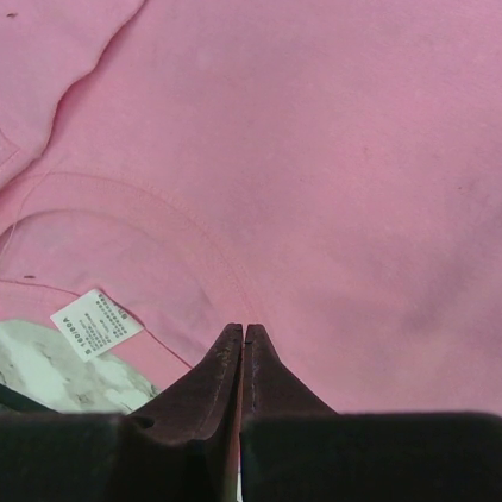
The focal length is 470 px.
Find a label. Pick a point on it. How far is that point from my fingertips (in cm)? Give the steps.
Where the fingertips would meet: pixel (244, 335), depth ≈ 14.9 cm
Label: pixel (95, 325), depth ≈ 24.1 cm
Forward = object depth - fingertip depth = 24.1 - 14.9 = 9.2 cm
Right of the fingertips ≈ -8.1 cm
Down from the fingertips ≈ 0.7 cm
Straight-line distance = sqrt(forward^2 + right^2 + down^2) = sqrt(9.2^2 + (-8.1)^2 + 0.7^2) = 12.3 cm
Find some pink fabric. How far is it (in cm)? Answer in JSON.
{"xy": [386, 175], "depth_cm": 18.4}
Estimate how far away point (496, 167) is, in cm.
17.3
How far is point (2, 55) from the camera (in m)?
0.206
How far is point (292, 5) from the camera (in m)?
0.172
